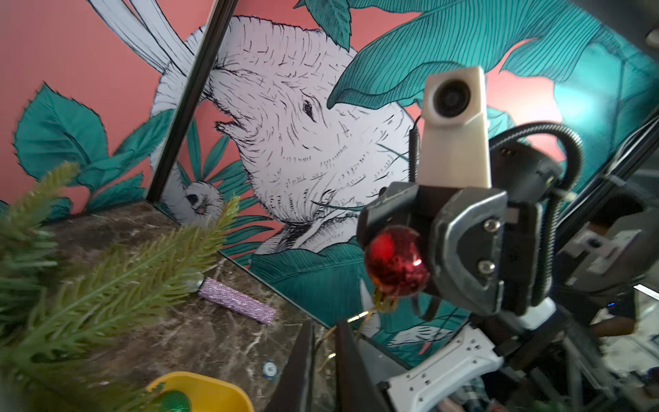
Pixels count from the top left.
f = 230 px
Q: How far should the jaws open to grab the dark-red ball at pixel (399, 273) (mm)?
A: 21 millimeters
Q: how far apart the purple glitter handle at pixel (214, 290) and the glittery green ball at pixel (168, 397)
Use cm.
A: 21.8 centimeters
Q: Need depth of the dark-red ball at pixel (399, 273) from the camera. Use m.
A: 0.085 meters
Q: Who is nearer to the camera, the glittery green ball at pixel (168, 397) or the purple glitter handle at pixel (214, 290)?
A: the glittery green ball
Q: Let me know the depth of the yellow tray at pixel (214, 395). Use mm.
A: 356 millimeters
